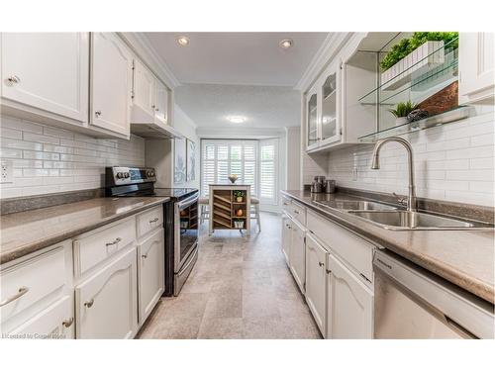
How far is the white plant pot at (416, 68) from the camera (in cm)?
133.9
